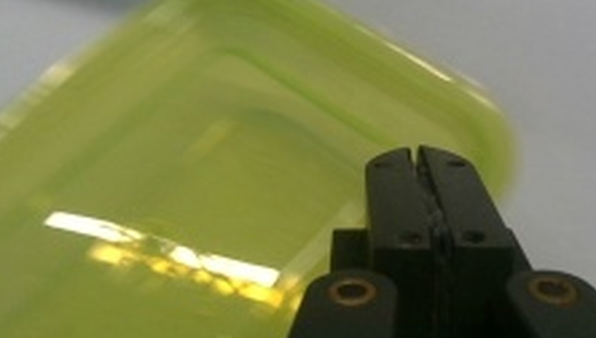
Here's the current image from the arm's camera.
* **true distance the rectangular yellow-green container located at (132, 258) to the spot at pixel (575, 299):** 15 centimetres
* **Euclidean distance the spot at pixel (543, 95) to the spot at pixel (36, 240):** 18 centimetres
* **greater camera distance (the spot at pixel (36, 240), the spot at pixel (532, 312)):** the spot at pixel (36, 240)
